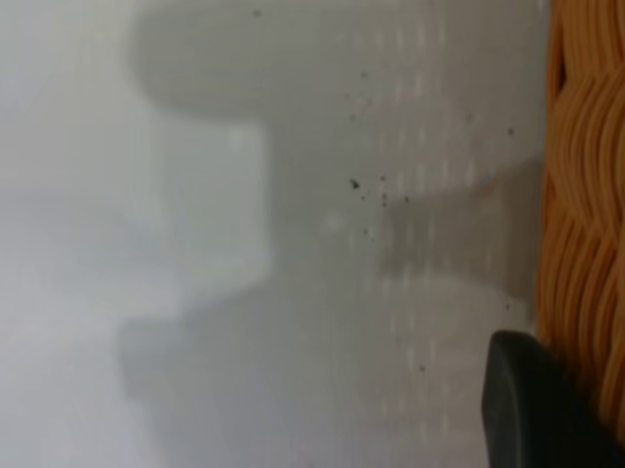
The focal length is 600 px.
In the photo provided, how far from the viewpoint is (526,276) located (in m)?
0.158

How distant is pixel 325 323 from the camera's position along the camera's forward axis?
15.8 centimetres

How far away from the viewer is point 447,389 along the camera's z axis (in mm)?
163

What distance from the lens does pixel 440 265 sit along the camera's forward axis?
156mm

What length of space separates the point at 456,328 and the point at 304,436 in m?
0.051

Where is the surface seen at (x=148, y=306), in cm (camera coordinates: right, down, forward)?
(-4.4, 1.7, 15.5)

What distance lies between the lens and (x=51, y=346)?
0.156 m

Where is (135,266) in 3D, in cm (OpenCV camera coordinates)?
(-4.7, 0.7, 15.3)

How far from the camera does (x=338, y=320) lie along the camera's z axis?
15.8 centimetres

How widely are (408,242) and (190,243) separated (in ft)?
0.183

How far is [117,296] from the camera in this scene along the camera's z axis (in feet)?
0.507

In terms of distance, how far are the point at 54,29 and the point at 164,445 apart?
109 millimetres

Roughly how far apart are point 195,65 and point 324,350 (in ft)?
0.260

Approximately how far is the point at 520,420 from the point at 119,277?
10.3 centimetres

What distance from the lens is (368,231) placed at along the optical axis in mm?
153

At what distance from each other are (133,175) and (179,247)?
0.068 ft

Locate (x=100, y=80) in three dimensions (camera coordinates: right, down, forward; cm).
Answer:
(-5.2, -3.8, 14.4)

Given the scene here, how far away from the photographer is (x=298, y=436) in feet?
0.540
